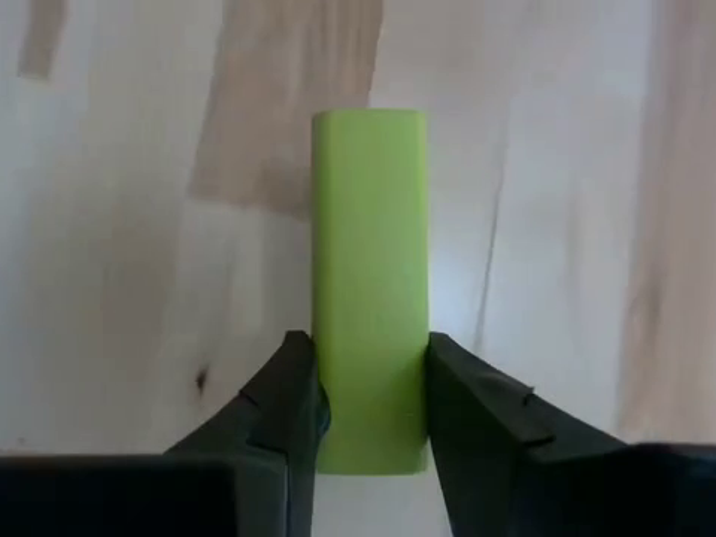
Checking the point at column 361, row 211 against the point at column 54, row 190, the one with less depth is the point at column 361, row 211.
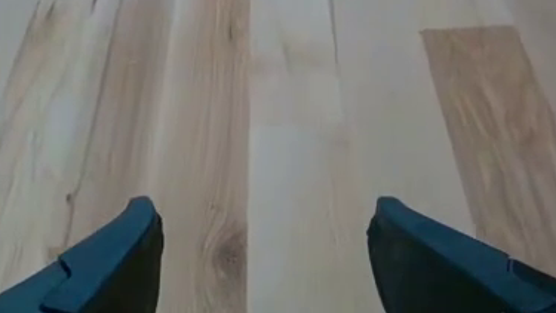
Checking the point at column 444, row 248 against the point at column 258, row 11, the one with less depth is the point at column 444, row 248.
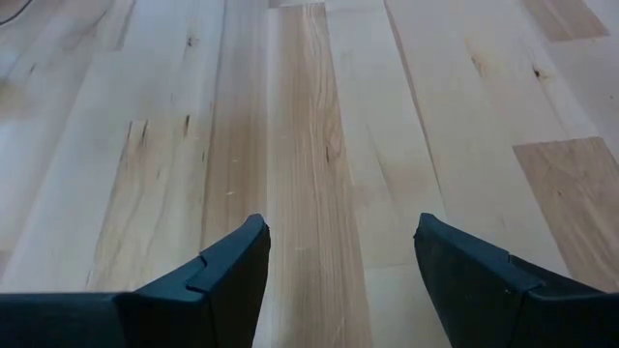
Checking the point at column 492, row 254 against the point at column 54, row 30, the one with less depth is the point at column 492, row 254.
